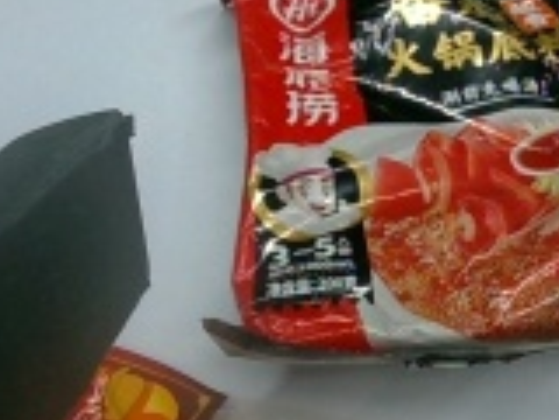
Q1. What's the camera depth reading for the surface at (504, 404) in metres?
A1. 0.222 m.

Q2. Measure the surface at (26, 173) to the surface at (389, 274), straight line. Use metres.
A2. 0.146 m.

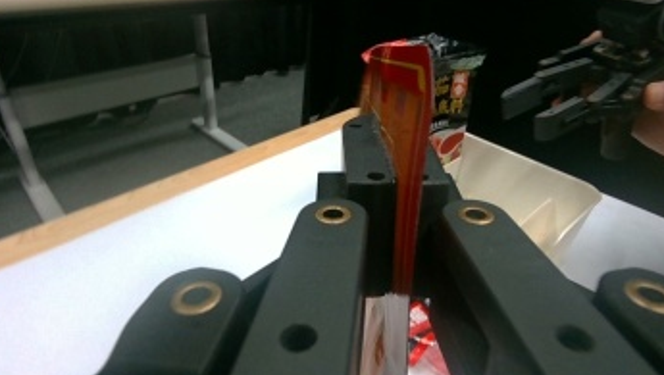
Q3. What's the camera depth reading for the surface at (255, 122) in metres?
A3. 2.193 m.

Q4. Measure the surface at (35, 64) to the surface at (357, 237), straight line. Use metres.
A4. 2.096 m.

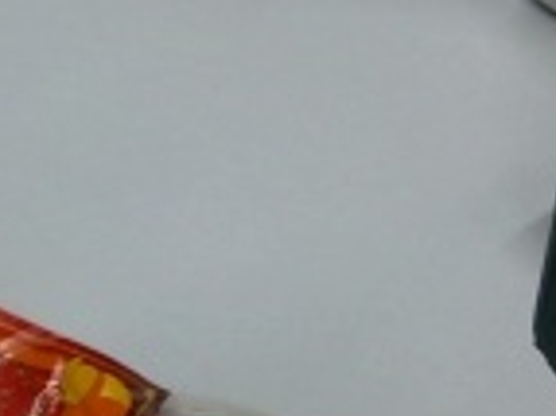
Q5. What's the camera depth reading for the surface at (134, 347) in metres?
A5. 0.271 m.

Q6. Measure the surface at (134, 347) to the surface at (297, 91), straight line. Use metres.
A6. 0.149 m.

